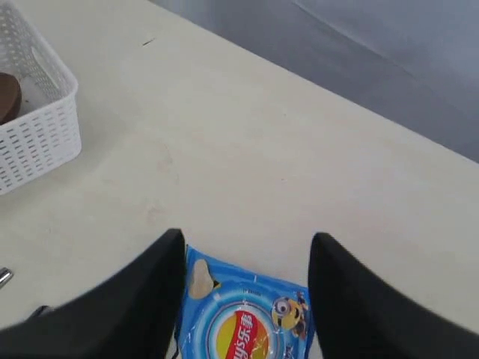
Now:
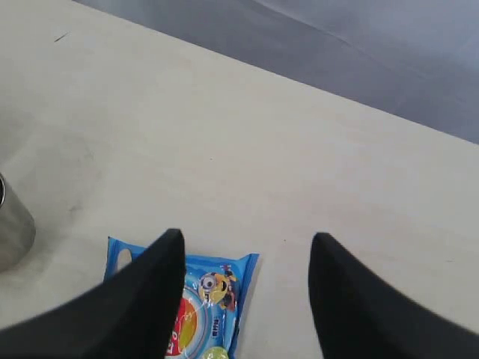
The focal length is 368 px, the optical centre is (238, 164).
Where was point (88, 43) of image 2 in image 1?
[173, 50]
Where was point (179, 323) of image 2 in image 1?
[250, 345]
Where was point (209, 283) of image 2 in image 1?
[283, 308]
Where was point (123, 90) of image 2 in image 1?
[203, 100]
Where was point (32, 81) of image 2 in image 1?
[120, 81]
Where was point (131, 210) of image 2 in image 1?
[204, 220]
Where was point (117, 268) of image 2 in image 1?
[194, 278]
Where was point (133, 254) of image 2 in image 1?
[210, 266]
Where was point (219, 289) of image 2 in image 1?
[292, 316]
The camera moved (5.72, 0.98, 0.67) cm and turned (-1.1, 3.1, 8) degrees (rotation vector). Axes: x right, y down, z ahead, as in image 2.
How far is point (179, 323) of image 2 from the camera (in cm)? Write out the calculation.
In image 1: (250, 345)
Lens distortion: small
With the camera's turn undone = (250, 345) rotated by (1.1, -3.1, -8) degrees = (254, 334)
Disparity in x = 254 - 179 = 75 px
Pixels from centre = 254 - 238 = 16 px
Depth = (focal length · move right - pixels from centre · move ahead) / disparity = (368 · 5.72 - 16 · 0.67) / 75 = (2104.96 - 10.72) / 75 = 2094.24 / 75 = 27.9 cm
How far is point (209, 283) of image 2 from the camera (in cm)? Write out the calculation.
In image 1: (283, 308)
Lens distortion: small
With the camera's turn undone = (283, 308) rotated by (1.1, -3.1, -8) degrees = (282, 293)
Disparity in x = 282 - 209 = 73 px
Pixels from centre = 282 - 238 = 44 px
Depth = (focal length · move right - pixels from centre · move ahead) / disparity = (368 · 5.72 - 44 · 0.67) / 73 = (2104.96 - 29.48) / 73 = 2075.48 / 73 = 28.4 cm
